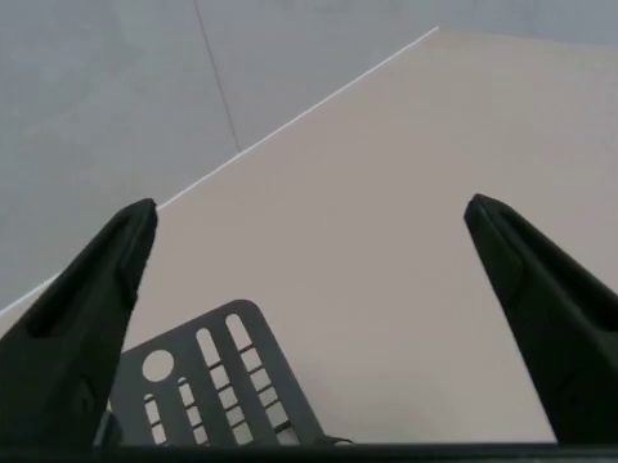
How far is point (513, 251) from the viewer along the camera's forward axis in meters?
0.107

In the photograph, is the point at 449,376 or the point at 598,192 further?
the point at 598,192

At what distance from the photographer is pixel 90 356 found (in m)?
0.080

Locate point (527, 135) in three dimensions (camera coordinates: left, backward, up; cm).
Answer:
(-35.1, -70.5, 15.5)

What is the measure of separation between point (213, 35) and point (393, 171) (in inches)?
13.27

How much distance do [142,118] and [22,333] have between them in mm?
566

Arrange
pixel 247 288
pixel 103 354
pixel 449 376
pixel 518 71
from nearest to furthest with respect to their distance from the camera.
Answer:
pixel 103 354, pixel 449 376, pixel 247 288, pixel 518 71

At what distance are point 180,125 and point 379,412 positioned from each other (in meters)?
0.483

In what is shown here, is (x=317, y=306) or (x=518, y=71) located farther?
(x=518, y=71)

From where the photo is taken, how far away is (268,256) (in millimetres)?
564

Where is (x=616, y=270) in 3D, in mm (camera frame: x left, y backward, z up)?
(-335, -480, -43)

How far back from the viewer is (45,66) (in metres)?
0.472

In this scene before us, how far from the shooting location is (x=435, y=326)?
45.2cm

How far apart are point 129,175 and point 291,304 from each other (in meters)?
0.308

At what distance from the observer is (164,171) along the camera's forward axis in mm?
638

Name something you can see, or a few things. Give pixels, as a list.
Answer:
- slotted metal top plate (216, 378)

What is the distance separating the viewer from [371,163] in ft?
2.274

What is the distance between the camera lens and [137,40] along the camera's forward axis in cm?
54.0
